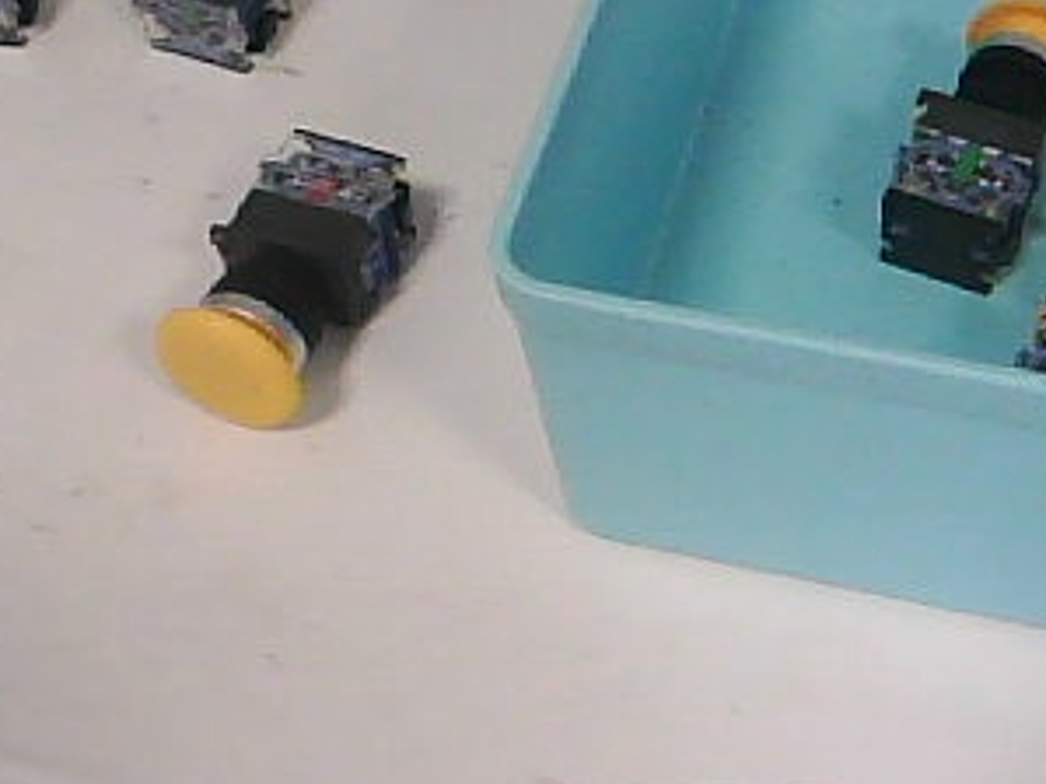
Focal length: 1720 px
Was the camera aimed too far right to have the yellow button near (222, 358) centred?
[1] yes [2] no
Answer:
[1] yes
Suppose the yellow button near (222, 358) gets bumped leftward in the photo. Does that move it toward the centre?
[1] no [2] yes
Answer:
[1] no
